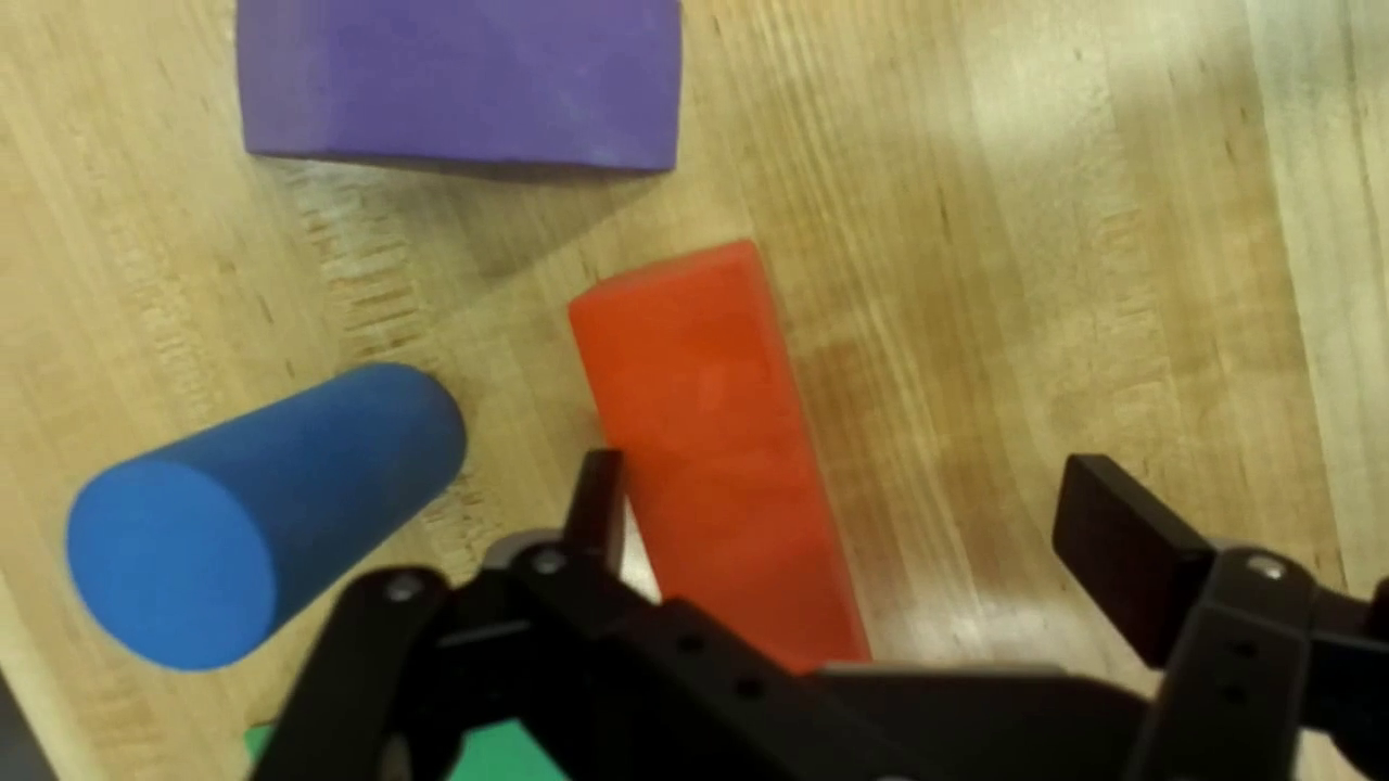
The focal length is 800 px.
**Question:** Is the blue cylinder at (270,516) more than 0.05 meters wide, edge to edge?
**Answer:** no

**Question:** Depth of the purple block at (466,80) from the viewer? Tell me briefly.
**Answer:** Depth: 0.147 meters.

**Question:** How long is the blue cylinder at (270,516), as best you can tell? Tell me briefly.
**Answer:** That's around 0.084 meters.

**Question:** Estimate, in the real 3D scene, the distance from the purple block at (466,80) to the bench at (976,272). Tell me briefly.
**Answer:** It's about 0.114 meters.

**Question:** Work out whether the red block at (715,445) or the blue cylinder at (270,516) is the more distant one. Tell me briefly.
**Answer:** The red block is further.

